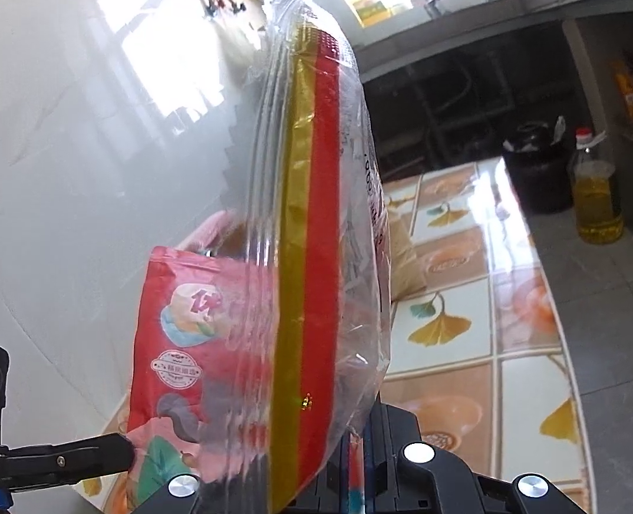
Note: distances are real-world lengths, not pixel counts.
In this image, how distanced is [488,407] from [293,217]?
188 mm

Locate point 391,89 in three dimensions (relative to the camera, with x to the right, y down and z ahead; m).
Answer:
(0.256, -0.627, 1.229)

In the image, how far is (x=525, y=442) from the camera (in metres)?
0.154

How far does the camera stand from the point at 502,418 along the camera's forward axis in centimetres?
17.6

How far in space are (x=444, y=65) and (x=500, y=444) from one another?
1.311 metres

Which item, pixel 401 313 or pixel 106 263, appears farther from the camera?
pixel 106 263

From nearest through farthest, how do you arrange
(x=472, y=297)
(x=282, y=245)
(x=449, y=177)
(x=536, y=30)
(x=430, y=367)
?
(x=282, y=245)
(x=430, y=367)
(x=472, y=297)
(x=449, y=177)
(x=536, y=30)

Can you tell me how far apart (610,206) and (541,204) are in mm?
309

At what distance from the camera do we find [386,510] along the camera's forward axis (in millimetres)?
62

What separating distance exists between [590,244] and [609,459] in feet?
2.276

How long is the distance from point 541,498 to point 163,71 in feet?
3.400

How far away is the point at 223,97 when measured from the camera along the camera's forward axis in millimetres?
1006

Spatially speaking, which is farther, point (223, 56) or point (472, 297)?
point (223, 56)

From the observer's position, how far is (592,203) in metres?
0.825

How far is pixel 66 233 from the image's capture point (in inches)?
20.51

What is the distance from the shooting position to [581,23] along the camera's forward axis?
60.3 centimetres

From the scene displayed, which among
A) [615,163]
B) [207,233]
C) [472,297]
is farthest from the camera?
[615,163]

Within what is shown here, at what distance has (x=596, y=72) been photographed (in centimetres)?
65.4

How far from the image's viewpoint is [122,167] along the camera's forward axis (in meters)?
0.659

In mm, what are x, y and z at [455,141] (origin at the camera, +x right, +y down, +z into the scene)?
(576, -503, 1417)

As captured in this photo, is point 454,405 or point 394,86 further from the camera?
point 394,86

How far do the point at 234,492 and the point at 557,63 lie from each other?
5.169 ft

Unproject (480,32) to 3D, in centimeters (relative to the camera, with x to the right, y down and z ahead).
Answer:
(47.9, -72.6, 90.4)
